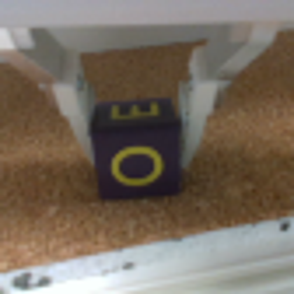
Q1. How wide do my fingers need to spread to hold the purple block?
[1] 3.4 centimeters
[2] 6.9 centimeters
A1. [1] 3.4 centimeters

Q2. How far from the camera would you say the purple block is?
[1] 33.6 centimeters
[2] 72.4 centimeters
[3] 15.6 centimeters
[4] 7.3 centimeters
A2. [3] 15.6 centimeters

